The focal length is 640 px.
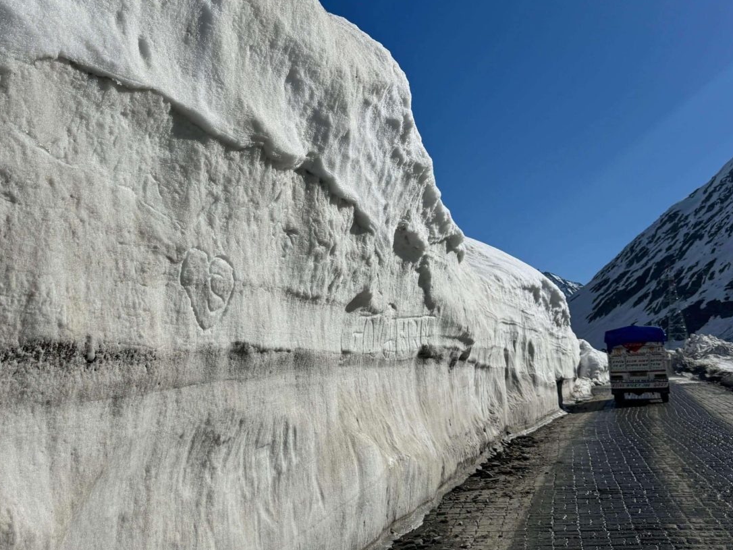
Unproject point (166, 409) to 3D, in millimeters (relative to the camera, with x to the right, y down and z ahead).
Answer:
(-1081, 725, 3433)

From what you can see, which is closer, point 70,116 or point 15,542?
point 15,542

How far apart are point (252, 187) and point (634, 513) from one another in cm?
468

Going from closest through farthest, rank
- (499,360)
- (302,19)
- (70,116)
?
1. (70,116)
2. (302,19)
3. (499,360)

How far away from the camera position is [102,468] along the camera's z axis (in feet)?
9.81

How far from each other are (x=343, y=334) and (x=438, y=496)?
2503mm

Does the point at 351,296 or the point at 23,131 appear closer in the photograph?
the point at 23,131

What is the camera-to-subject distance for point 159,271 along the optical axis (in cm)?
344

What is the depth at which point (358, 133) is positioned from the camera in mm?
5935

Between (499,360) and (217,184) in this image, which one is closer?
(217,184)

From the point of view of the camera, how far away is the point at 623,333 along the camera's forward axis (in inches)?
804

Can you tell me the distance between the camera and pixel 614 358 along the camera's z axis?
20.3m

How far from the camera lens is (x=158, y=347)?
11.0 feet

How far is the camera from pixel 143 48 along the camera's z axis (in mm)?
3422

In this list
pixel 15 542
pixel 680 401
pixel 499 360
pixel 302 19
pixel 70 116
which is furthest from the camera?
pixel 680 401

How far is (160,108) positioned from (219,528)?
7.76 feet

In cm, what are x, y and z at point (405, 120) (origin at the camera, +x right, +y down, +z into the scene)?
(45, -175, 723)

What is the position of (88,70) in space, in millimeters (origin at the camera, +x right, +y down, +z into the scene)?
(-1336, -981, 3041)

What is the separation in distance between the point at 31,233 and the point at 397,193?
488 centimetres

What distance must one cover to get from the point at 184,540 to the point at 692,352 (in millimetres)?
39319

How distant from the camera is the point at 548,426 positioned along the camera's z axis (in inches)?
567

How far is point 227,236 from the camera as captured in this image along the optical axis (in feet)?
13.1

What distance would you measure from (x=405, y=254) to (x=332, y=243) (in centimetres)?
232
